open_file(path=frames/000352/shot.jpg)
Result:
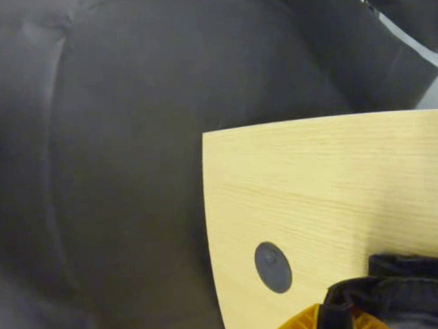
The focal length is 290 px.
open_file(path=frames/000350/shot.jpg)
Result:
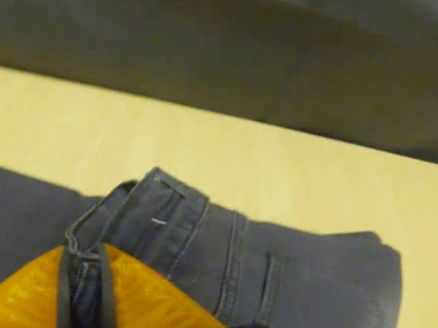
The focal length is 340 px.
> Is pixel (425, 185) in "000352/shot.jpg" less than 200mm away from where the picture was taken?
Yes.
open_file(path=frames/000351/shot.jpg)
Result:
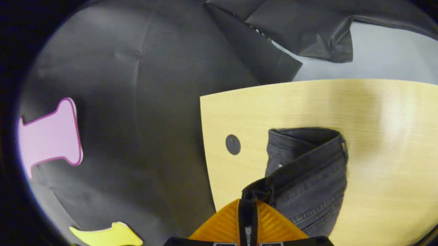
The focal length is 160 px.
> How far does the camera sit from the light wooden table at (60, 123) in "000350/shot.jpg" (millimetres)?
339mm.
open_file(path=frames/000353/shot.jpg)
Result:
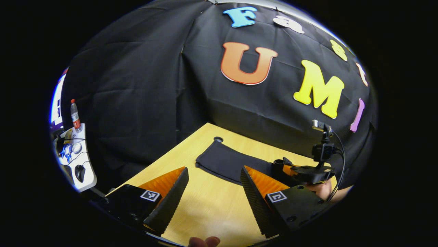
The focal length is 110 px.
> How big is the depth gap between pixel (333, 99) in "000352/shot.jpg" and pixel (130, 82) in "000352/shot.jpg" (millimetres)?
118mm.
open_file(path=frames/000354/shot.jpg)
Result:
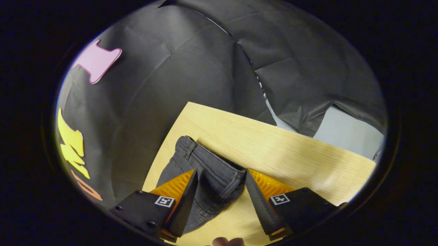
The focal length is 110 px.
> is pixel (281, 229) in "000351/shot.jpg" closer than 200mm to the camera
Yes.
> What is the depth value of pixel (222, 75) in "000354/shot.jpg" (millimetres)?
437mm.
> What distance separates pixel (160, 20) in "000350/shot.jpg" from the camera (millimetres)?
343mm.
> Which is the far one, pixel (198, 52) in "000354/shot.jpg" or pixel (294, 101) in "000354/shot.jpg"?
Pixel (294, 101) in "000354/shot.jpg".
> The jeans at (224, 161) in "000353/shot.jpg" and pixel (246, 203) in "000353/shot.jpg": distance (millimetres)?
215mm.
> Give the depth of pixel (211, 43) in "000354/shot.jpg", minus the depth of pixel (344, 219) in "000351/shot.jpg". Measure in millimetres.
194mm.
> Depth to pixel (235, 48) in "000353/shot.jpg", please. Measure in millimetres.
466mm.
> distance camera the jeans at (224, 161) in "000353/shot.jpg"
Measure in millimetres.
422mm.
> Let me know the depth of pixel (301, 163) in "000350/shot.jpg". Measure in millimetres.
424mm.
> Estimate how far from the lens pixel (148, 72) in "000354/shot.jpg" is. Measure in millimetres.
283mm.
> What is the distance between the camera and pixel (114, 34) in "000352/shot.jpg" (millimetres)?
298mm.
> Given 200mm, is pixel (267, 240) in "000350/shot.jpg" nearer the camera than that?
No.
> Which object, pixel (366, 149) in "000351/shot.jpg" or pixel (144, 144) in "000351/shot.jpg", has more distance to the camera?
Pixel (144, 144) in "000351/shot.jpg".
